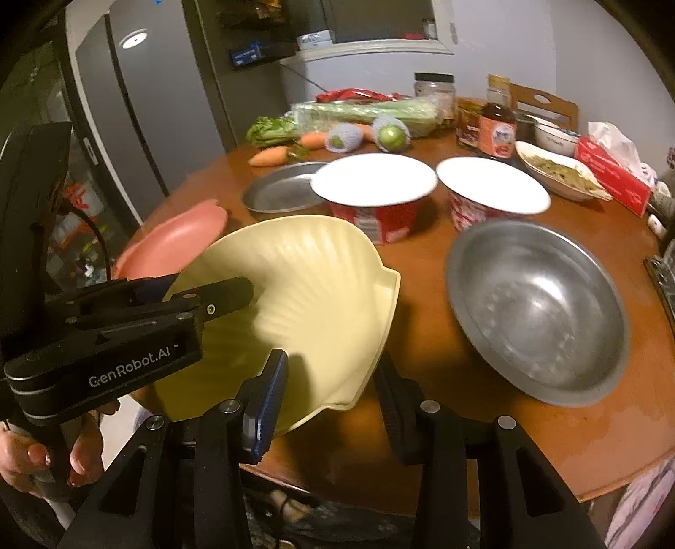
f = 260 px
- Tell me if pixel (440,86) is farther away than pixel (488,279). True or false?
- True.
- What distance is there between pixel (440,86) and pixel (417,229)?
- 43.8 cm.
- From where this photo was taken, how far away is pixel (221,428)?
- 6.2 cm.
- Of pixel (417,229) and pixel (287,170), which has the smaller depth?
- Pixel (417,229).
- Which is nearer in depth, pixel (553,247) or pixel (175,267)?
- Pixel (553,247).
- If you stretched a string from pixel (488,279) straight to pixel (553,247), how long would it be?
- 6.7 cm.
- need distance pixel (287,170) to pixel (221,428)
- 35.0 cm.
